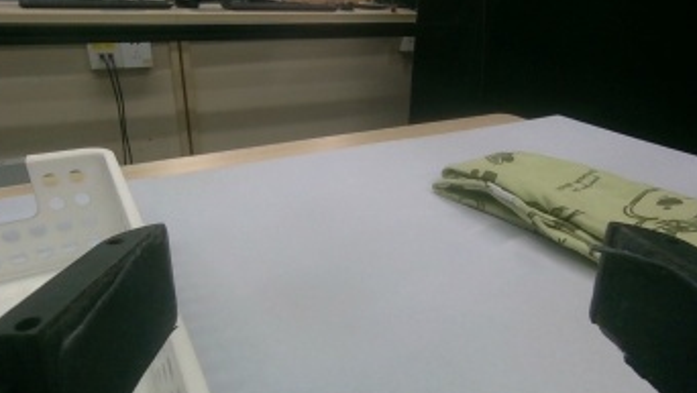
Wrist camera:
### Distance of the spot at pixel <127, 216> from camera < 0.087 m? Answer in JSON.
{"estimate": false}

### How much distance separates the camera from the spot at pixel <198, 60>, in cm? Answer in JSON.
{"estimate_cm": 148.4}

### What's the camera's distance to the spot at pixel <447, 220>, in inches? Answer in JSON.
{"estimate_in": 14.5}

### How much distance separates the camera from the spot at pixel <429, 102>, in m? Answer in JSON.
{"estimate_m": 1.569}

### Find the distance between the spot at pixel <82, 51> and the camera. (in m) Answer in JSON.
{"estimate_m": 1.297}

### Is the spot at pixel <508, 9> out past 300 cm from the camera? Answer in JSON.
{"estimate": false}

